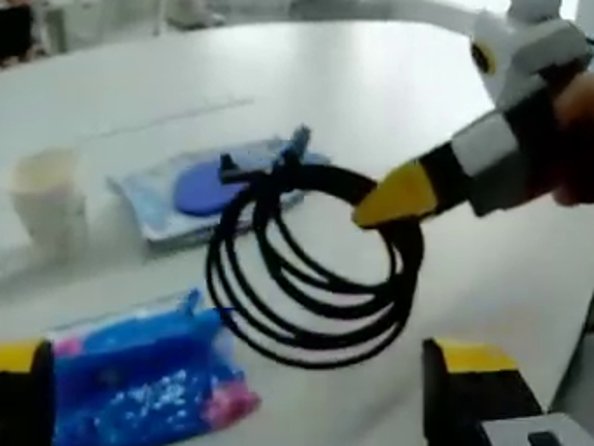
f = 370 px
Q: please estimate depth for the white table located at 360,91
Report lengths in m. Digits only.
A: 0.68
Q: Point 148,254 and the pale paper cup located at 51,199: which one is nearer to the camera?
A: pale paper cup located at 51,199
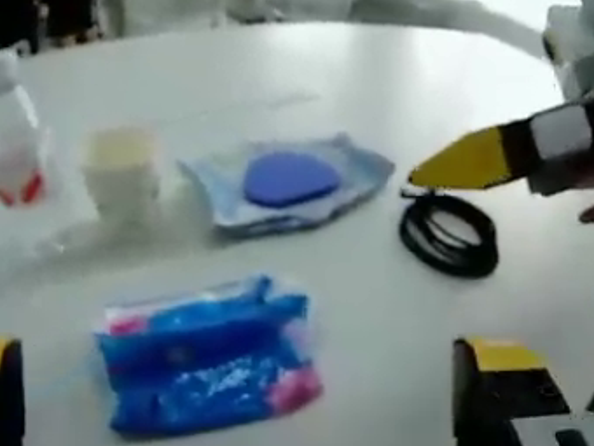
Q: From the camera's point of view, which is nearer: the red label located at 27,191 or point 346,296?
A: red label located at 27,191
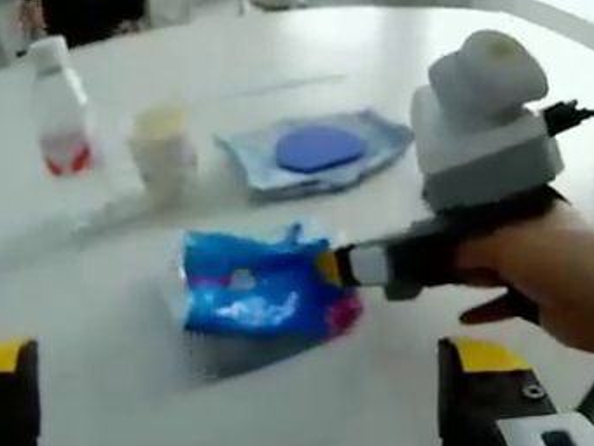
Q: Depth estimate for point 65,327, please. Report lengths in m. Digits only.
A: 0.23
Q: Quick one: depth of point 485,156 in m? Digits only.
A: 0.14
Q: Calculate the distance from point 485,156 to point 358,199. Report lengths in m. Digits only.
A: 0.22
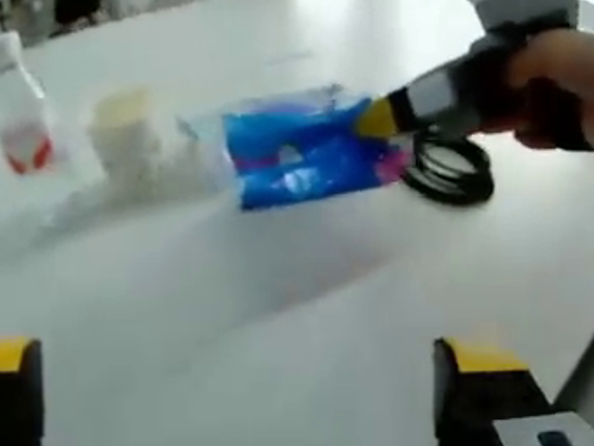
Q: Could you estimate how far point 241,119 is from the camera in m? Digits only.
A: 0.23
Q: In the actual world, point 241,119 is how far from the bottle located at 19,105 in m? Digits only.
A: 0.17
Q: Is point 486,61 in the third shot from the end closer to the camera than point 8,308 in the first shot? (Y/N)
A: N
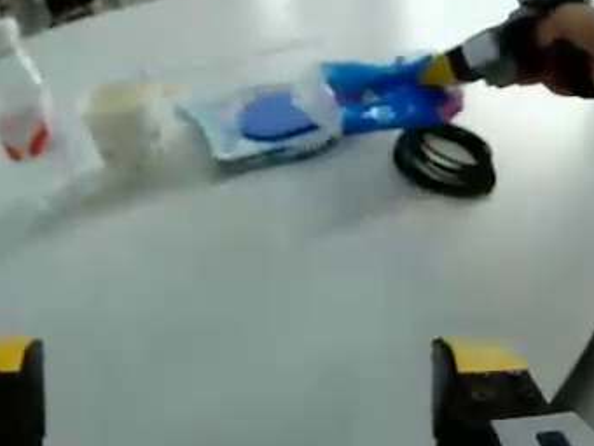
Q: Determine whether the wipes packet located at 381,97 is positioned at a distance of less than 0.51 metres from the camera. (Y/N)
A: Y
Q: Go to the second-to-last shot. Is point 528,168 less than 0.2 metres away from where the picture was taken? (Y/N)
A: N
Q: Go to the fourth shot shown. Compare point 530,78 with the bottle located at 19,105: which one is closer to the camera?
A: point 530,78
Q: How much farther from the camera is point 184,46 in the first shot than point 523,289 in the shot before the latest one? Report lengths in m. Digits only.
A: 0.61
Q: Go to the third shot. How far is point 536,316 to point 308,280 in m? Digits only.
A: 0.15
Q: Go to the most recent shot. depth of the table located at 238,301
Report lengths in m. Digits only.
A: 0.24
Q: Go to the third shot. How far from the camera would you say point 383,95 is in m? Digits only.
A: 0.56
